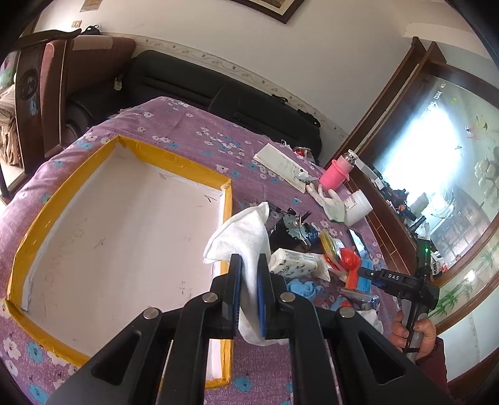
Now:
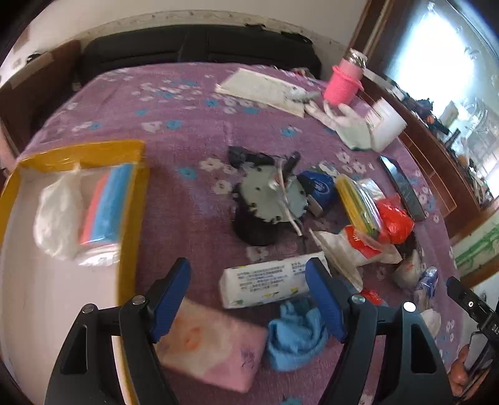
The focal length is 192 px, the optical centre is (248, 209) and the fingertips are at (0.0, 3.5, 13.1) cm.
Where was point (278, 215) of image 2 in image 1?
[296, 236]
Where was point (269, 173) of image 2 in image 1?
[293, 218]
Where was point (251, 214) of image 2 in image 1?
[286, 232]
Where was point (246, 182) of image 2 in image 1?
[284, 219]
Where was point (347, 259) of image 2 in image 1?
[323, 266]
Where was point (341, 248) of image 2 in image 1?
[321, 260]
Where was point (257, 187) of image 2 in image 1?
[288, 222]
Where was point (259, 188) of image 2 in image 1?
[289, 223]
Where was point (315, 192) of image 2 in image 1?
[308, 236]
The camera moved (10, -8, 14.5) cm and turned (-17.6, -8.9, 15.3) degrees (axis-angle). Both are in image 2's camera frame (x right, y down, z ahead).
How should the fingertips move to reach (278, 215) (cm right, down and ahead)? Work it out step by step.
In image 1: (296, 236)
Lens distortion: small
Without the rotation = (296, 236) rotated by (17.6, 8.9, -15.3) degrees = (328, 158)
Parallax in y = 158 − 215 = -57 px
Pixels from centre = 158 − 209 = -51 px
Depth = (focal length × move down − pixels from centre × move ahead) ÷ parallax = (192 × (-8) − (-51) × 14.5) ÷ (-57) = (-1536 − (-739.5)) ÷ (-57) = -796.5 ÷ (-57) = 14.0 cm
Right of the camera = (x − centre x) × depth ÷ focal length = (278 − 248) × 14.0 ÷ 192 = 2.2 cm
Down from the camera = (y − centre y) × depth ÷ focal length = (215 − 209) × 14.0 ÷ 192 = 0.4 cm
From the fingertips = (right, down, depth) − fingertips = (2.2, 0.4, 14.0) − (0.0, 3.5, 13.1) = (2.2, -3.1, 0.9) cm
Between the fingers? no
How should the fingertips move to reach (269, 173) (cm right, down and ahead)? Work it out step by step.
In image 1: (293, 218)
Lens distortion: small
Without the rotation = (293, 218) rotated by (17.6, 8.9, -15.3) degrees = (321, 139)
Parallax in x = 321 − 269 = 52 px
Pixels from centre = 321 − 248 = 73 px
Depth = (focal length × move right − pixels from centre × move ahead) ÷ parallax = (192 × 10 − 73 × 14.5) ÷ 52 = (1920 − 1058.5) ÷ 52 = 861.5 ÷ 52 = 16.6 cm
Right of the camera = (x − centre x) × depth ÷ focal length = (269 − 248) × 16.6 ÷ 192 = 1.8 cm
Down from the camera = (y − centre y) × depth ÷ focal length = (173 − 209) × 16.6 ÷ 192 = -3.1 cm
From the fingertips = (right, down, depth) − fingertips = (1.8, -3.1, 16.6) − (0.0, 3.5, 13.1) = (1.8, -6.6, 3.5) cm
Between the fingers? no
